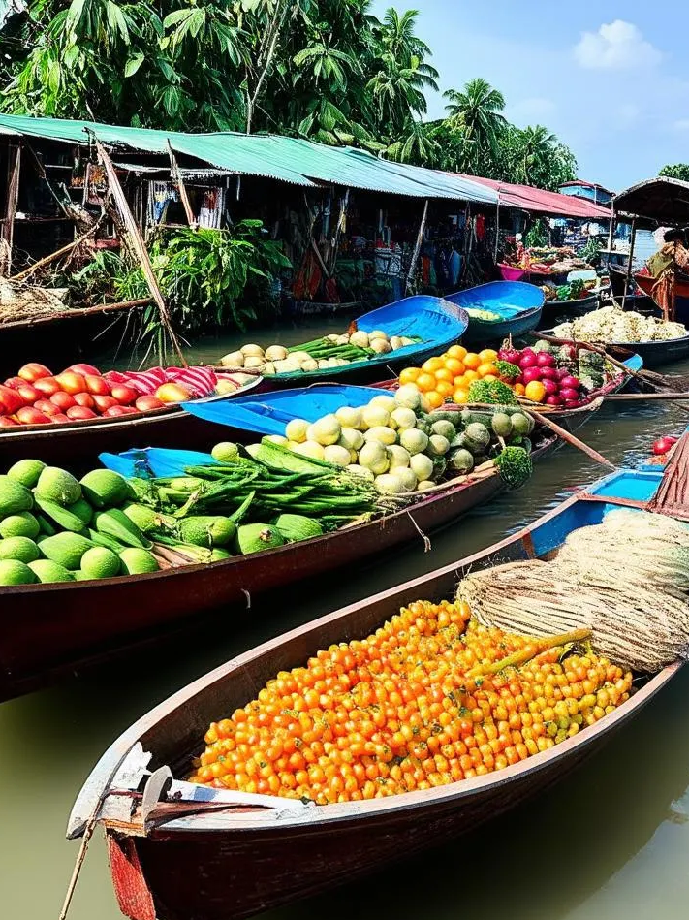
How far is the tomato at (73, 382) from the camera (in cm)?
650.0
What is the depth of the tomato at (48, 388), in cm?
637.5
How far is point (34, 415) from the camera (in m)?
6.02
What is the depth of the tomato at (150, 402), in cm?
662.5
